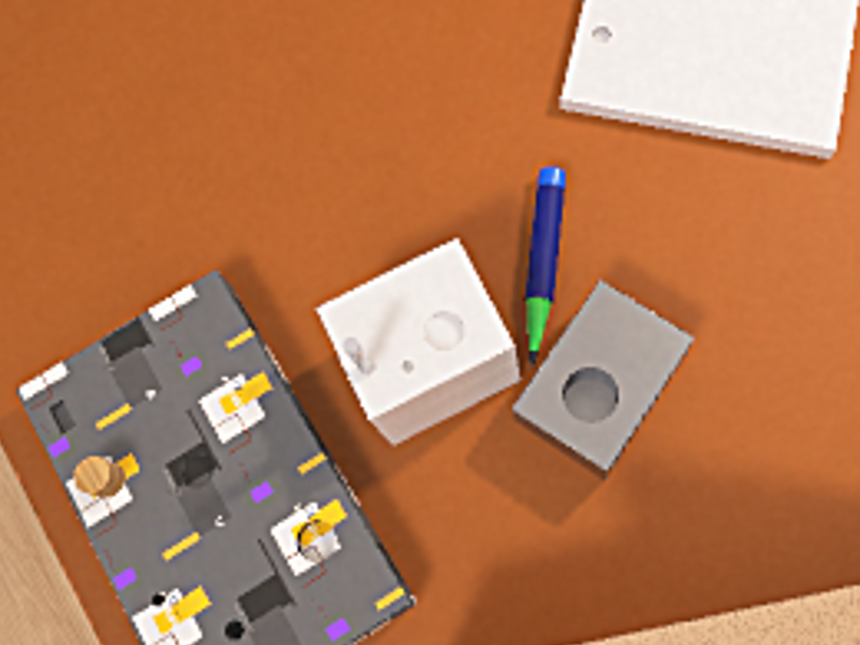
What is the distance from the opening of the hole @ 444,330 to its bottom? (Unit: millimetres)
4

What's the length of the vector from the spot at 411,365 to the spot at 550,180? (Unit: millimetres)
118

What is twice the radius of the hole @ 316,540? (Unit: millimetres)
17

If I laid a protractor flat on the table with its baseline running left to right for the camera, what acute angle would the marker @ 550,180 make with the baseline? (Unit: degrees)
83

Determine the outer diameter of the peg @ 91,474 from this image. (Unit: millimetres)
15

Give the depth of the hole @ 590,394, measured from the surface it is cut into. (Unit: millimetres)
21

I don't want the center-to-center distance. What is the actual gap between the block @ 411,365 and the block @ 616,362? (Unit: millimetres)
8

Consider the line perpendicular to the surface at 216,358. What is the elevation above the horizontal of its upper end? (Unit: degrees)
90

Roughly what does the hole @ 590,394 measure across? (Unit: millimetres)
23

